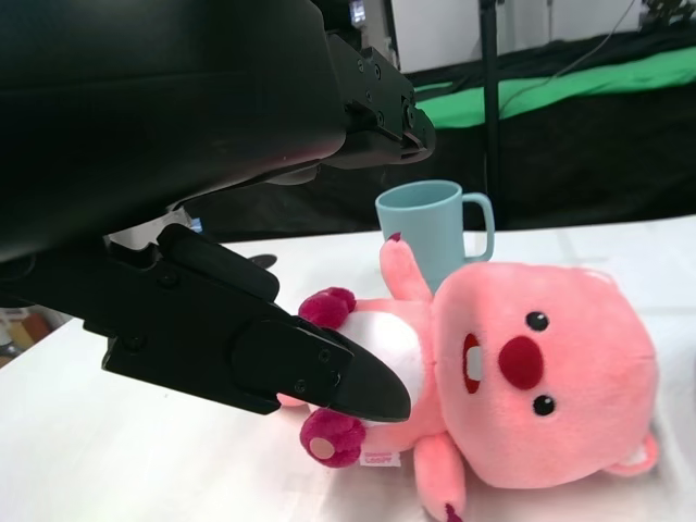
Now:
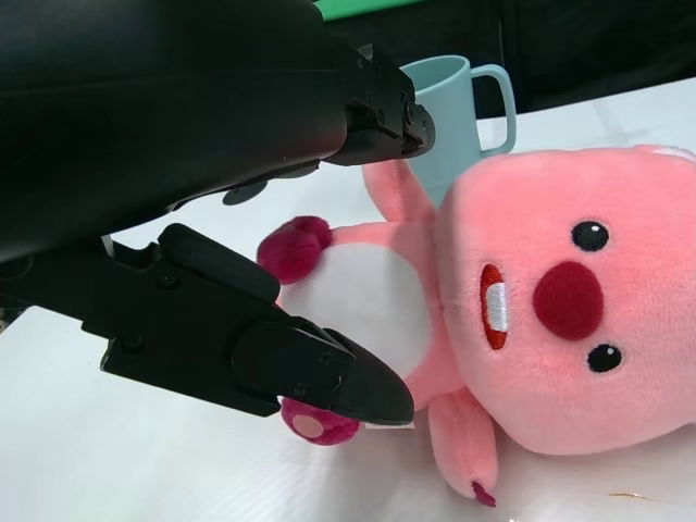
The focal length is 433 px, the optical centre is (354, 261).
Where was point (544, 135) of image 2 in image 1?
[516, 251]
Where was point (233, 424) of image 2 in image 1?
[243, 458]
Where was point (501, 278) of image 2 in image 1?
[478, 343]
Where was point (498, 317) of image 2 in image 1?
[474, 370]
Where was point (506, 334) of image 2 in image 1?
[479, 382]
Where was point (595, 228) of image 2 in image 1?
[540, 317]
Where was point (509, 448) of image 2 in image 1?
[475, 486]
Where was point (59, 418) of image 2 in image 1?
[75, 442]
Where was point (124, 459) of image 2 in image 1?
[140, 480]
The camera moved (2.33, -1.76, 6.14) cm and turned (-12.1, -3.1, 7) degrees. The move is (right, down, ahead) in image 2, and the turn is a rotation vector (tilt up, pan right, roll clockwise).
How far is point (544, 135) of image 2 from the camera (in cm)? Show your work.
In image 1: (516, 251)
Lens distortion: small
Corrected for the turn = (516, 251) rotated by (12.1, 3.1, -7) degrees = (541, 134)
Shift in x = 541 − 544 = -3 px, too small to triangulate
Depth ≈ 38.8 cm
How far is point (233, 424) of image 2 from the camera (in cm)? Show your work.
In image 1: (243, 458)
Lens distortion: small
Corrected for the turn = (243, 458) rotated by (12.1, 3.1, -7) degrees = (292, 364)
Shift in y = 364 − 424 = -60 px
Pixels from centre = 364 − 261 = 103 px
Depth = (focal length × move down − pixels from centre × move ahead) ÷ shift = (433 × (-1.76) − 103 × 6.14) ÷ (-60) = (-762.08 − 632.42) ÷ (-60) = -1394.5 ÷ (-60) = 23.2 cm
